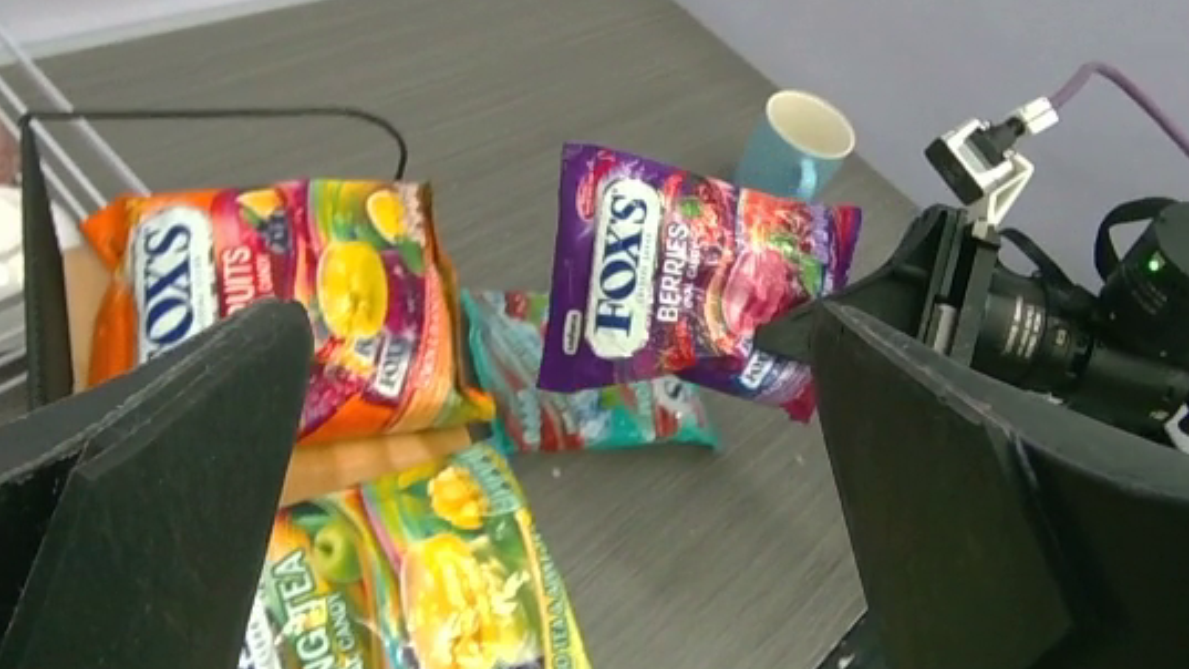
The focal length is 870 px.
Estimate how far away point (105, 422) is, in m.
0.089
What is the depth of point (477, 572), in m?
0.313
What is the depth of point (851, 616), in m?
0.554
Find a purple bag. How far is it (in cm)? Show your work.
Position in the image: (676, 260)
Endpoints: (554, 265), (818, 295)
Span in pixels = √((818 − 554)² + (295 − 265)²) = 266 px
True span ≈ 14.5 cm
Distance = focal length × true span ÷ span in pixels = 870 × 14.5 ÷ 266 = 47.4 cm
